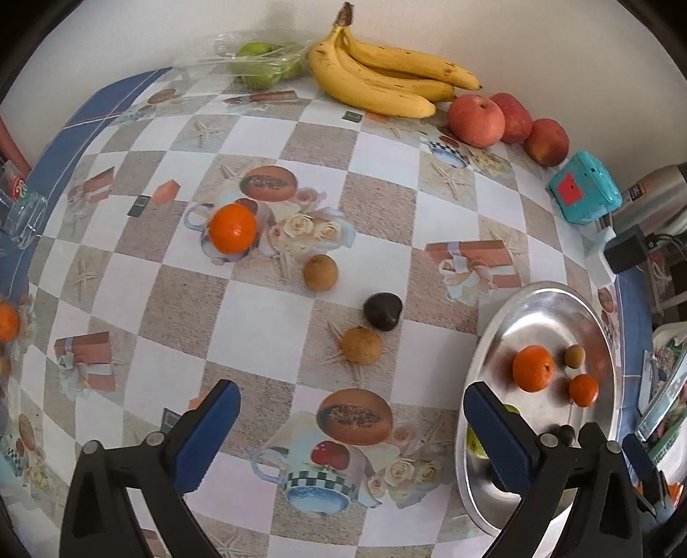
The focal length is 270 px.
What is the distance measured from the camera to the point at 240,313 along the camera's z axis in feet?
0.595

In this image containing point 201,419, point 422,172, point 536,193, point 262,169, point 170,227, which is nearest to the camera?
point 201,419

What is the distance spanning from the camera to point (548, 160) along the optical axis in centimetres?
28.8

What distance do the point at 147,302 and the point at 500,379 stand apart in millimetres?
294

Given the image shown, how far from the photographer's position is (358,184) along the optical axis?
0.231m

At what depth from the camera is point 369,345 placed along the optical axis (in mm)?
161

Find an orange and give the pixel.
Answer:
[232,227]

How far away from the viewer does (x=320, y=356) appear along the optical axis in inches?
7.00

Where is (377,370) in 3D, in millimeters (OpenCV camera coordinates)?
(24, 64, 179)

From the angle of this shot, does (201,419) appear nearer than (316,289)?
Yes

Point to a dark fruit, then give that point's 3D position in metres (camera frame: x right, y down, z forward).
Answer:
[382, 311], at (0.026, 0.021, 0.176)

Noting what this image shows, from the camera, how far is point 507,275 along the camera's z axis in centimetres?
22.0

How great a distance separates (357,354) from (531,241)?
9.04 inches

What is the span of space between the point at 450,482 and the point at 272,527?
0.458 ft

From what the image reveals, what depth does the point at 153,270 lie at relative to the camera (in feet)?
0.600

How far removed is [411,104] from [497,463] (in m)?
0.327

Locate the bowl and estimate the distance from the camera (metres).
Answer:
(542, 301), 0.193 metres

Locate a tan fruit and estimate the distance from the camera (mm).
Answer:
(361, 345), 162 mm

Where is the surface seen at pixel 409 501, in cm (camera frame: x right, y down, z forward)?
(4.8, 16.3, 14.4)

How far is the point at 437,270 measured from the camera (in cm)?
21.2

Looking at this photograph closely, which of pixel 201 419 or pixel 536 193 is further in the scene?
pixel 536 193
